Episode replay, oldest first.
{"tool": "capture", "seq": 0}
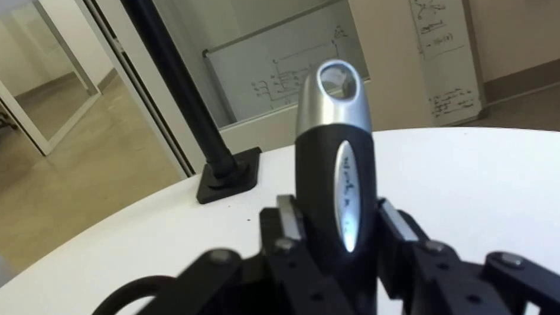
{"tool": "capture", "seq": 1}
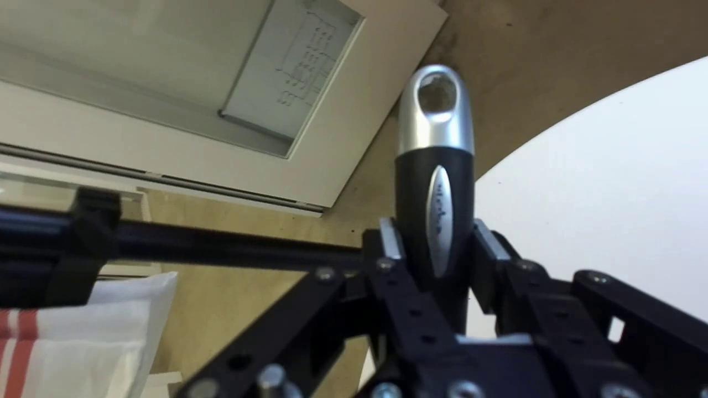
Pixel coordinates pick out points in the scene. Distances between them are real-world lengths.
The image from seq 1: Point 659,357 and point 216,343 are 2.6 meters apart.
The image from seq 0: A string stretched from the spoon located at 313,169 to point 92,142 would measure 3.3 meters.
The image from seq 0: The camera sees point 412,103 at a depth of 1.6 meters.
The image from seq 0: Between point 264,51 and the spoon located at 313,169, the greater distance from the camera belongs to point 264,51.
